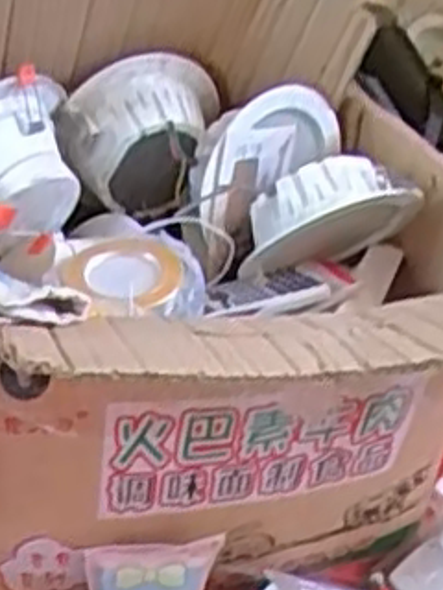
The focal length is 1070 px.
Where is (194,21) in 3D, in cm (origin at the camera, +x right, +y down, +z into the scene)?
(-2.6, -23.5, 98.7)

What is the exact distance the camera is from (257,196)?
96.2 centimetres

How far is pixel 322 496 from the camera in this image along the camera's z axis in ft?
2.977

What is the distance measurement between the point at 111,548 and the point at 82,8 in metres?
0.443

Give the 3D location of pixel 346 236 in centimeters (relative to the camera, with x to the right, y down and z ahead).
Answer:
(11.3, -5.1, 102.0)

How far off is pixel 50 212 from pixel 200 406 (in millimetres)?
261

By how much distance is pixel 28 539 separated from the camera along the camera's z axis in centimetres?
83.3

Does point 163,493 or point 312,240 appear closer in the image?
point 163,493

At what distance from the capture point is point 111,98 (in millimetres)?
981

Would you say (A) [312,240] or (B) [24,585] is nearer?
(B) [24,585]

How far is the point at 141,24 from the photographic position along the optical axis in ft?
3.171

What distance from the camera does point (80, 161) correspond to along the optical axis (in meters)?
0.990

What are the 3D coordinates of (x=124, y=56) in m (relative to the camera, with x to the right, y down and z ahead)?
(-0.086, -0.206, 0.978)

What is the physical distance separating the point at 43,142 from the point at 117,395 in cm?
28.5

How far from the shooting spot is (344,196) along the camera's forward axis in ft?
3.072

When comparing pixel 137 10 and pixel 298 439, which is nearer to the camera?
pixel 298 439

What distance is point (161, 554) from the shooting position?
0.841m

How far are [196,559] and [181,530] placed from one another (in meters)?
0.031

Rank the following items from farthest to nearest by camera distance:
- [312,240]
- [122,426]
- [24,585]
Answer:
1. [312,240]
2. [24,585]
3. [122,426]

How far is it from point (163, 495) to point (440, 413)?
9.77 inches

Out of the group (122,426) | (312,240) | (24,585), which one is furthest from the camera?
(312,240)

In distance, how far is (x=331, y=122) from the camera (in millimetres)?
1032

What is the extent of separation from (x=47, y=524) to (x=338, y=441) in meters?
0.242
